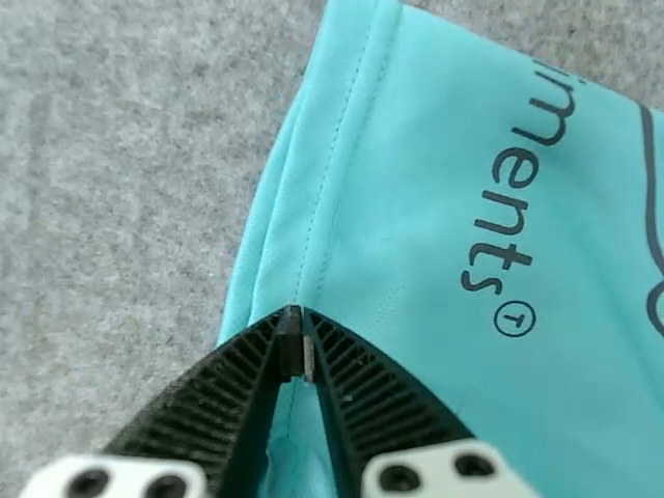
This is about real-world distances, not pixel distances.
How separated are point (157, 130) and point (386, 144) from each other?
6.6 centimetres

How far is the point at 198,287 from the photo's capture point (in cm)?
13.9

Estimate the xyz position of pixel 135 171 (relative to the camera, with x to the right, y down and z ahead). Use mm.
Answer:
(-54, -21, 137)

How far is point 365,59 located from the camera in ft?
0.43

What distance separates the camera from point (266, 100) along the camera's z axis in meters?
0.14

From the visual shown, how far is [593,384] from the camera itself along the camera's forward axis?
5.54 inches

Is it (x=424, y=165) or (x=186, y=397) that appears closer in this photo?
(x=186, y=397)

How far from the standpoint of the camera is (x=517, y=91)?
13.4 centimetres

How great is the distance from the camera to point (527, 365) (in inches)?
5.51

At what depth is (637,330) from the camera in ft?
0.46

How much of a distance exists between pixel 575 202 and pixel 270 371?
0.10 metres

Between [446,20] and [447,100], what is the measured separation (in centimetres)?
2.6

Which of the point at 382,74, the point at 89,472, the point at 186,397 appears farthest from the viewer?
the point at 382,74

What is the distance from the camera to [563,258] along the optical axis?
0.14 m

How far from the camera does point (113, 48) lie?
0.447ft

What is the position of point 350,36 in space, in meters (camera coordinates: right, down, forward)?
(0.008, -0.057, 0.132)

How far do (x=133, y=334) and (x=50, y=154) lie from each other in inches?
2.24

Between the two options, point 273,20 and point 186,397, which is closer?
point 186,397

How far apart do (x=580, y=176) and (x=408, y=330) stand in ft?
0.22

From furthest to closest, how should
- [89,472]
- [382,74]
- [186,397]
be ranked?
1. [382,74]
2. [186,397]
3. [89,472]

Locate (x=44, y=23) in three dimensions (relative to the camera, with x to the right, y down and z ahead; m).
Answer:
(-0.079, -0.063, 0.135)

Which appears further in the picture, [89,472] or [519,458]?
[519,458]

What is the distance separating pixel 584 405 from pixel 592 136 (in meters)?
0.08
